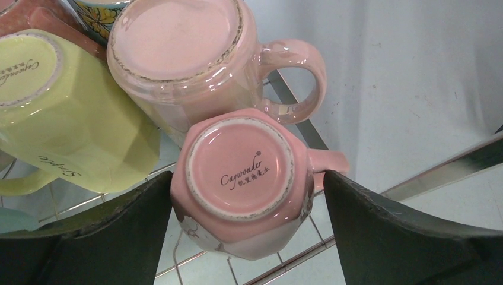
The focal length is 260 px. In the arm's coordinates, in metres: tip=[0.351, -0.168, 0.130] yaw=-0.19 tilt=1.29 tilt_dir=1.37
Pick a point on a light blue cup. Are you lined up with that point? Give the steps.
Light blue cup: pixel (98, 12)
Spot straight below the gripper: (250, 173)
Offset right in the image ≈ -0.096 m
Offset up in the image ≈ 0.096 m
Image right, in the arm's axes = (cos(yaw), sin(yaw)) = (cos(-0.19), sin(-0.19)) = (0.982, -0.189)
Image up, in the arm's axes = (-sin(yaw), cos(yaw)) = (0.189, 0.982)
Move = offset right × image right + offset up × image up = -0.096 × (0.982, -0.189) + 0.096 × (0.189, 0.982) = (-0.076, 0.112) m
New position = tip + move = (0.351, -0.168) + (-0.076, 0.112) = (0.275, -0.056) m
Length of the move = √((-0.076)² + 0.112²) = 0.135 m
Lined up (within 0.02 m)? 0.135 ≥ 0.02, so no
